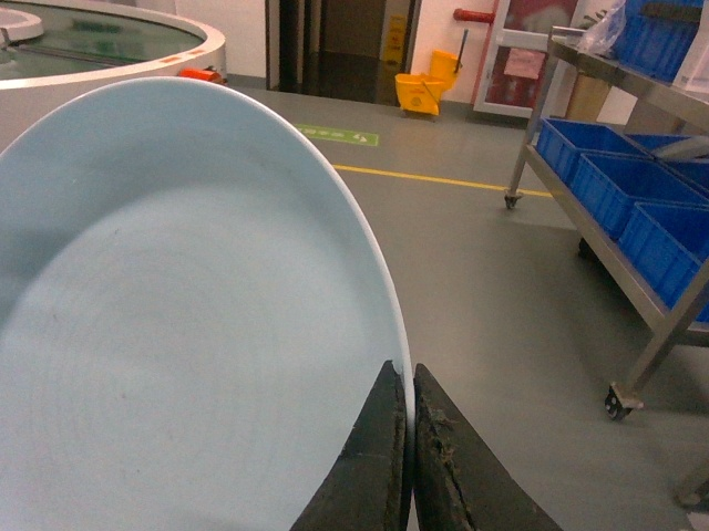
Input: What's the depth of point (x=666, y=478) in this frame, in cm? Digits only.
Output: 125.7
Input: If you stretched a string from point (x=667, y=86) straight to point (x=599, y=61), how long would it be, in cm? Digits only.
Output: 45.0
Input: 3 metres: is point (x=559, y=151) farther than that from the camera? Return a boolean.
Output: false
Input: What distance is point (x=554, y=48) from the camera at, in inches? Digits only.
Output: 84.2
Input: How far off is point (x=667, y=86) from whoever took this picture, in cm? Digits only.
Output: 137.1
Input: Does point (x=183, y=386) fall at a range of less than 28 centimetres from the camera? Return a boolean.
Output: true
